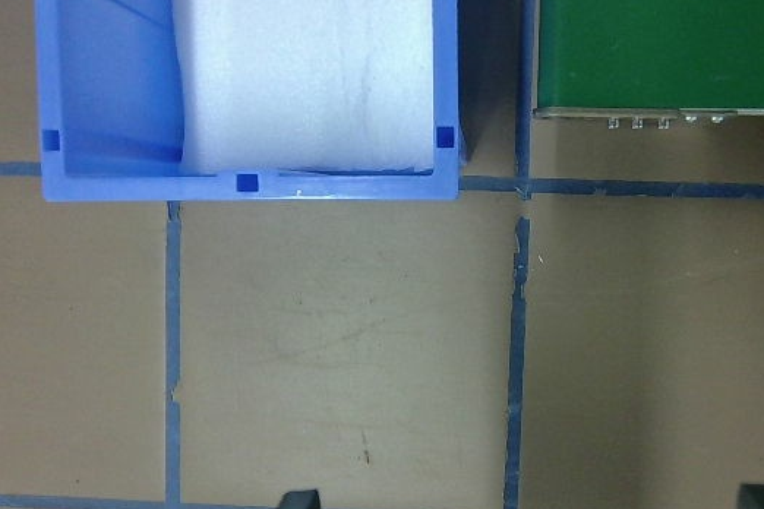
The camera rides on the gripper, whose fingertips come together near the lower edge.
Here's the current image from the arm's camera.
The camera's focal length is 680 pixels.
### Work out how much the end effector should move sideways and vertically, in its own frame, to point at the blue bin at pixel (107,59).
20.7 cm left, 14.1 cm up

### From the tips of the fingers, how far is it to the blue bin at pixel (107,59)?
33.0 cm

